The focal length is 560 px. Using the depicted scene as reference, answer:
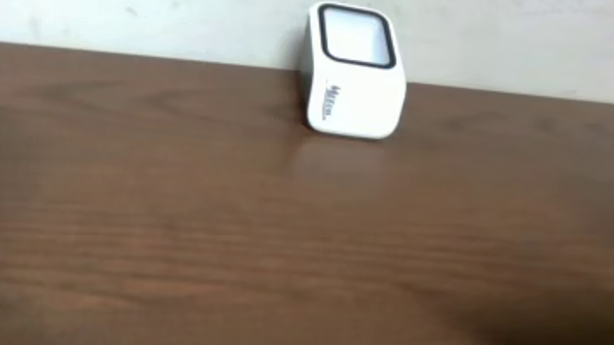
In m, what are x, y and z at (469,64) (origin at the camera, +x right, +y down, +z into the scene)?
(0.196, -0.130, 0.687)

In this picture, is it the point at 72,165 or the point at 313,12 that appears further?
the point at 313,12

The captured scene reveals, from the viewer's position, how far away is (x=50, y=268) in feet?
1.026

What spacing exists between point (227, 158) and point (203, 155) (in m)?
0.019

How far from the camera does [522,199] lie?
0.498 metres

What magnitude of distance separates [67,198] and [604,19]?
2.155 feet

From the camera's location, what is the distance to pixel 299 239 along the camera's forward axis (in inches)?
15.13

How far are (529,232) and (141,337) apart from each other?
1.053 feet

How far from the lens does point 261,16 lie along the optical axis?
590 mm

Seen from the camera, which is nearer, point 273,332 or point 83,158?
point 273,332

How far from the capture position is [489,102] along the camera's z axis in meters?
0.685

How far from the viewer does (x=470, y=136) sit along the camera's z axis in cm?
58.8

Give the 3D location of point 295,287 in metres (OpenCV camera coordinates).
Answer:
(-0.007, 0.072, 0.344)

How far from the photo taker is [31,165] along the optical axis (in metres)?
0.388

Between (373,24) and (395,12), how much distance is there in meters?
0.087

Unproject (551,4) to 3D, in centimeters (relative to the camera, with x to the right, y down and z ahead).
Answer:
(28.8, -19.7, 67.0)

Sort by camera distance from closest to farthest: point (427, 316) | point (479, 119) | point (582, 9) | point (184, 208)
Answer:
point (427, 316) → point (184, 208) → point (479, 119) → point (582, 9)

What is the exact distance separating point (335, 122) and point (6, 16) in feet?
1.062

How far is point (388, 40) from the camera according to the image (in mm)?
543

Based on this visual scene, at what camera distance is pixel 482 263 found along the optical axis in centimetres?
40.6

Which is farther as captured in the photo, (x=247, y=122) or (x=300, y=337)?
(x=247, y=122)

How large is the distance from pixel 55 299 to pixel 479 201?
1.126ft

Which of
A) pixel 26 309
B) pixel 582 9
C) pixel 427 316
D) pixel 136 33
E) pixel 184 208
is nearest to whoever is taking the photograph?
pixel 26 309
